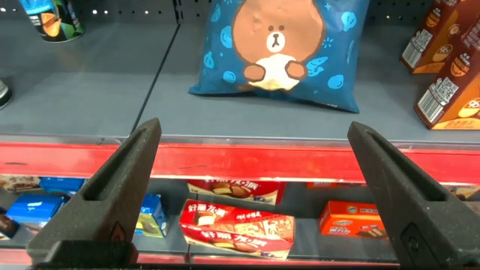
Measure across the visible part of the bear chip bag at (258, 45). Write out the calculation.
True size: about 16.6 cm
Opposite edges: (205, 41), (357, 55)
Size in the image = sqrt((357 - 205)^2 + (55 - 41)^2) = 153 px
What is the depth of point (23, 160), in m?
0.288
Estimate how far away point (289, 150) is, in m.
0.277
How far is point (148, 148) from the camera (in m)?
0.106
